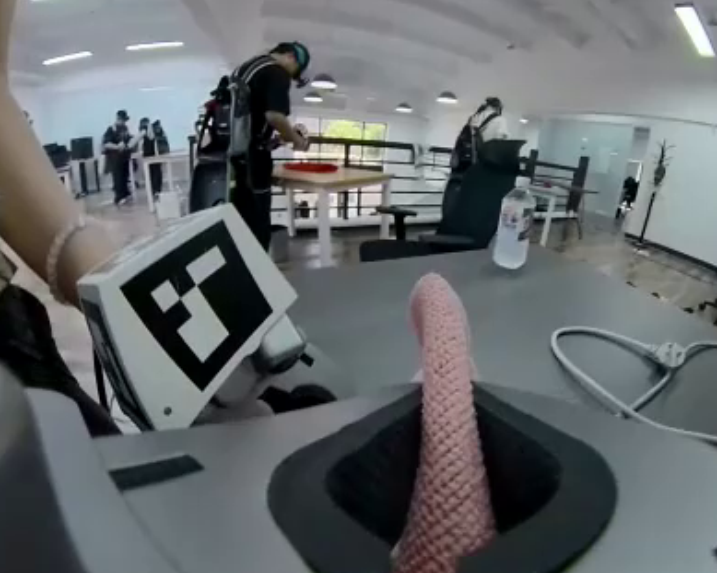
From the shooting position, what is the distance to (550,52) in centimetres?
335.3

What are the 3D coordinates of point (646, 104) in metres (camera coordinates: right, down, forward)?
(4.460, -2.946, 2.209)

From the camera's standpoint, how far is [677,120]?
1.85 m

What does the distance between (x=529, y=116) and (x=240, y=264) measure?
6.20m

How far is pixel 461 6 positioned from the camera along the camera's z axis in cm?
276.9

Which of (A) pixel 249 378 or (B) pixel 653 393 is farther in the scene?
(B) pixel 653 393

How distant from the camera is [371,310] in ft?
1.41

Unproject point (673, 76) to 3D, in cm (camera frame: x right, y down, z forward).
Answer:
(459.9, -322.8, 159.3)

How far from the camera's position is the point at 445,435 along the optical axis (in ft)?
0.25

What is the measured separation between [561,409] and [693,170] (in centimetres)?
538.2

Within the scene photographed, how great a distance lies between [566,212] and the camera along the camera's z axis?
12.819 feet

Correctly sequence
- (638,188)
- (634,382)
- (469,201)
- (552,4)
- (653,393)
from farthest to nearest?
(638,188) > (552,4) > (469,201) > (634,382) > (653,393)

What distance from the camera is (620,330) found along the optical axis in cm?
31.2

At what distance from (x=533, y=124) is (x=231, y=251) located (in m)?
6.18

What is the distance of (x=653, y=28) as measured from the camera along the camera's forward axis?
1.34 m

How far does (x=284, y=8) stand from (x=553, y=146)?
5.68m

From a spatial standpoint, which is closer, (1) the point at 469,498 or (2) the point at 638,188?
(1) the point at 469,498

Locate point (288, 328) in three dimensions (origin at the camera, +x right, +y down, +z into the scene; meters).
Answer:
(-0.038, 0.023, 0.156)

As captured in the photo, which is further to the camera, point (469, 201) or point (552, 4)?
point (552, 4)

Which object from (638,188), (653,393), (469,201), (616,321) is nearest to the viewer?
(653,393)

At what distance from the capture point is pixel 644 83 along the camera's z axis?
6.898 feet

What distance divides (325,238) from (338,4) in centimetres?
445.1

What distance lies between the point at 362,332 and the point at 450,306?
0.28 meters
